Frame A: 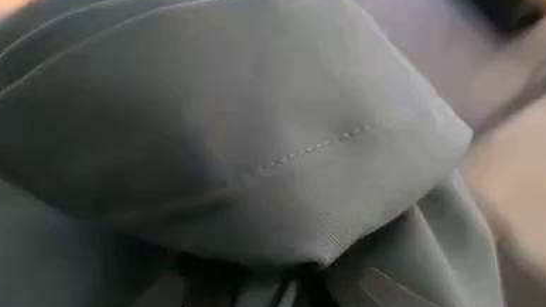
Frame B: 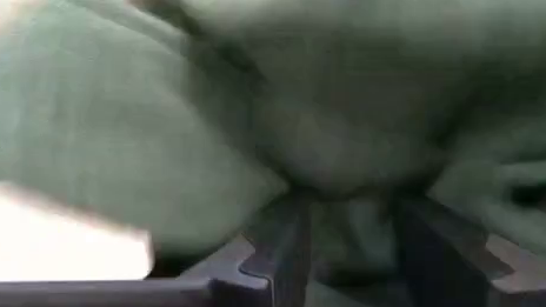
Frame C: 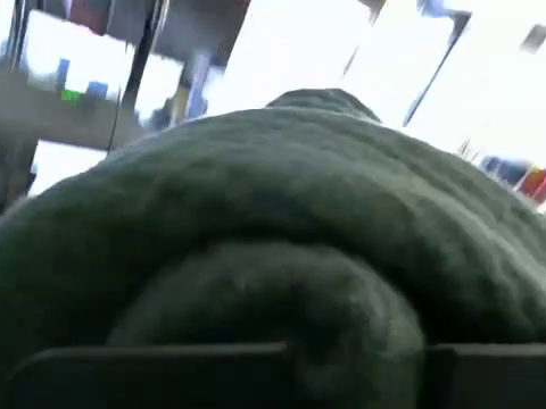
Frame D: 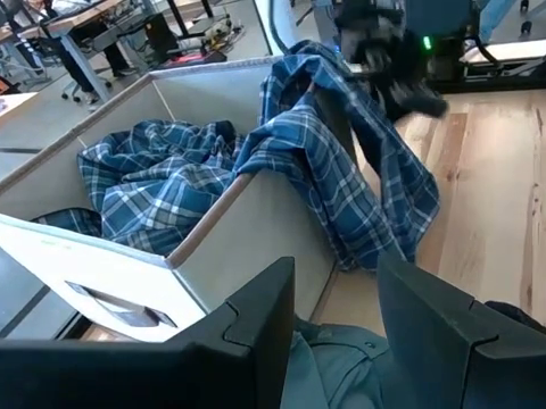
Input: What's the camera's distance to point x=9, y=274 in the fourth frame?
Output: 226.5 centimetres, roughly.
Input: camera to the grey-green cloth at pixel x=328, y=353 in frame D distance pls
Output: The camera is 28.0 centimetres from the grey-green cloth at pixel x=328, y=353 in frame D.
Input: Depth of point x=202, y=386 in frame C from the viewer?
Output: 3.4 centimetres, roughly.
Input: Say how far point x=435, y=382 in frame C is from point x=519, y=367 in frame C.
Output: Around 0.8 centimetres, point to point.
